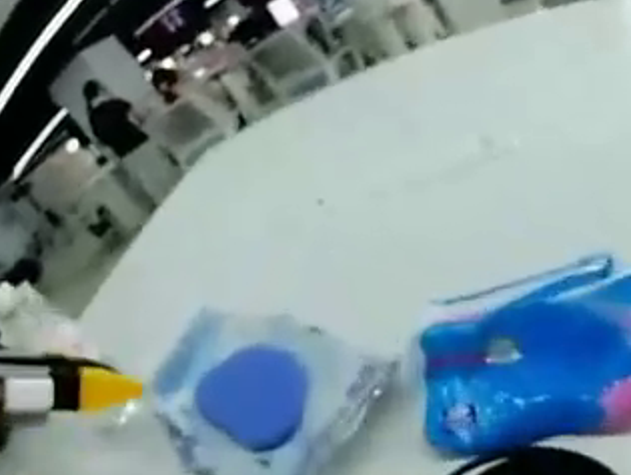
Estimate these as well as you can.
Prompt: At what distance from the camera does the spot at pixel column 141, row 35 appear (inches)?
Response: 126.9 inches.

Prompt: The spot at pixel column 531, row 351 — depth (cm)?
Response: 19.6 centimetres.

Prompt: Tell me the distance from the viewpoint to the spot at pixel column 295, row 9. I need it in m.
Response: 3.014 metres.

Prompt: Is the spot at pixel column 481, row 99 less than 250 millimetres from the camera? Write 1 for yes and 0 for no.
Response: 0

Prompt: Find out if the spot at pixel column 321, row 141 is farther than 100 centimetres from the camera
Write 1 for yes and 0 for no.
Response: 0

